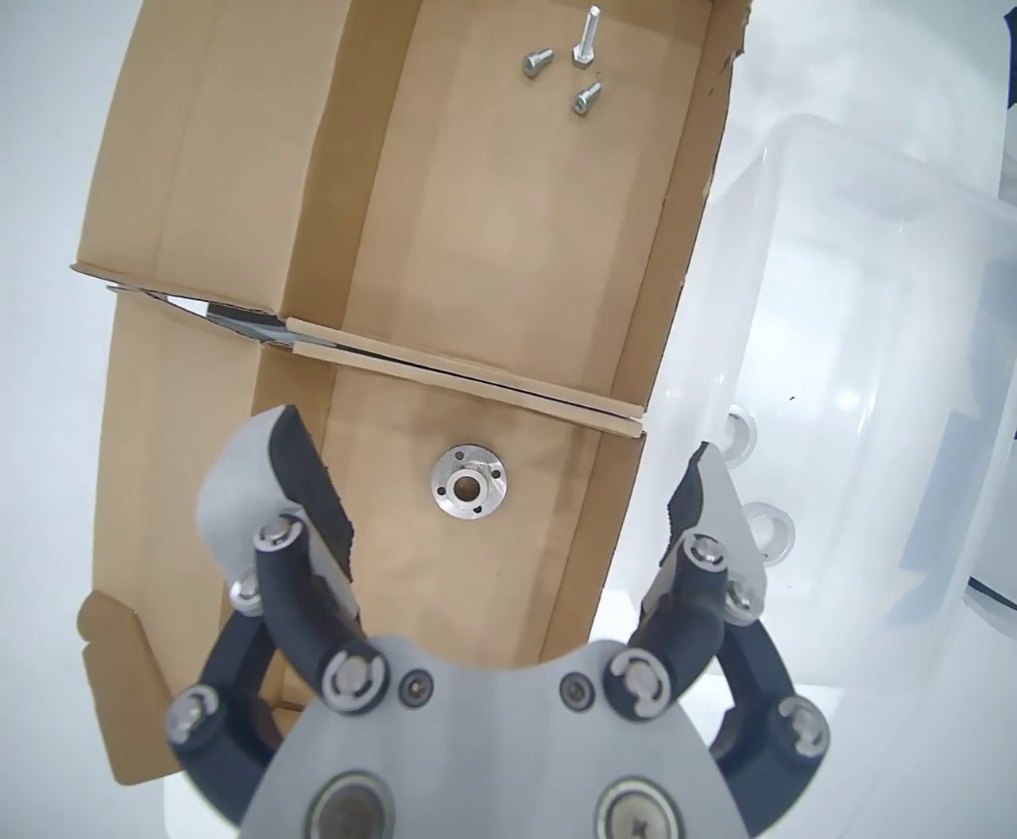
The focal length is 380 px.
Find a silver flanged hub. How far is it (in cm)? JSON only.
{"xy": [467, 476], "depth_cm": 26.2}
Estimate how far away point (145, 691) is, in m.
0.290
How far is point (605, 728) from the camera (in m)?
0.054
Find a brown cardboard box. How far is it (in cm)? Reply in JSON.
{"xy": [365, 173], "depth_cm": 24.8}
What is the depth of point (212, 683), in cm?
6.6
